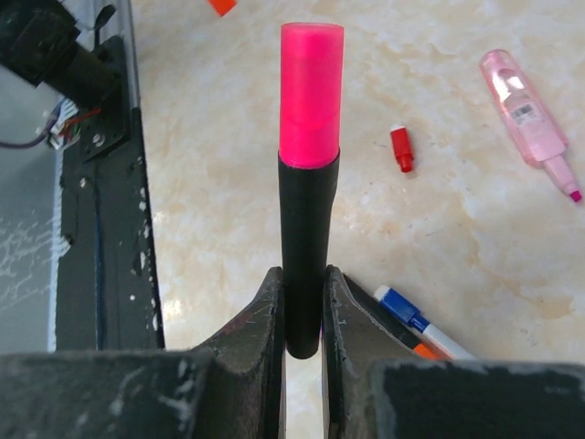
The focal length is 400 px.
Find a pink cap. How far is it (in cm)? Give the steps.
Position in the image: (311, 40)
Edge pixels: (309, 168), (312, 24)
Apparent span = √((312 − 309)² + (168 − 24)²) = 144 px
True span ≈ 3.3 cm
Depth = focal length × true span ÷ apparent span = 400 × 3.3 ÷ 144 = 9.2 cm
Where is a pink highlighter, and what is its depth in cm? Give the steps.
Position in the image: (539, 139)
Edge pixels: (486, 54), (578, 202)
Apparent span = √((578 − 486)² + (202 − 54)²) = 174 px
True span ≈ 11.7 cm
Depth = focal length × true span ÷ apparent span = 400 × 11.7 ÷ 174 = 26.9 cm
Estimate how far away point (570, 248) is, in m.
0.237
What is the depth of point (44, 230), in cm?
44.5
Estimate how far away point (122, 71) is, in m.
0.498
